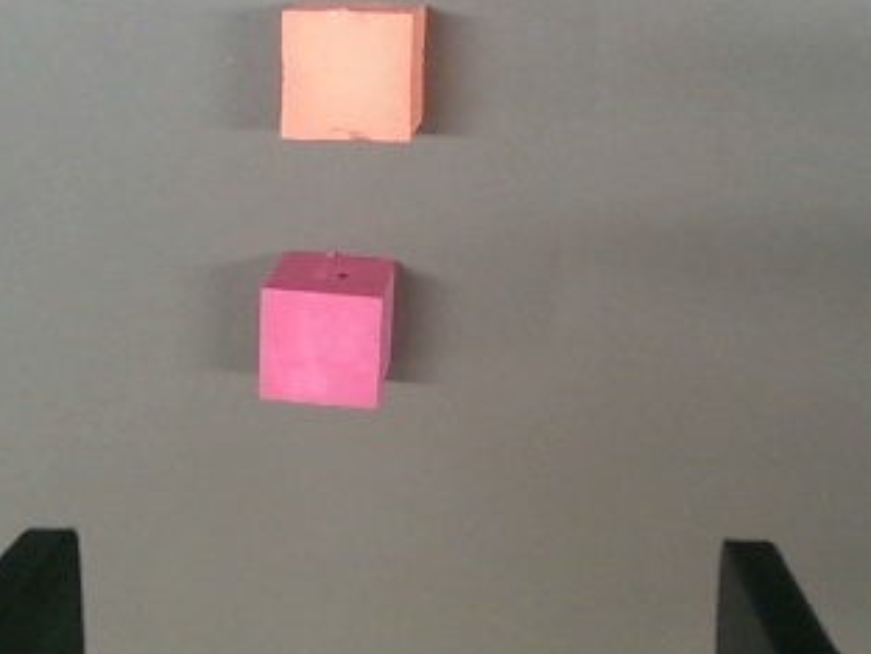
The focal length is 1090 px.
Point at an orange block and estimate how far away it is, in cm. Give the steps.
Location: (353, 60)
Edges: (283, 72), (422, 72)
Size in pixels = 422 − 283 = 139 px
Physical size ≈ 6.5 cm
Distance = focal length × physical size / size in pixels = 1090 × 6.5 / 139 = 51.0 cm
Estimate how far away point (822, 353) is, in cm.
58.8
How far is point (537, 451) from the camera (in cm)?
60.7
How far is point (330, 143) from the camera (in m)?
0.57
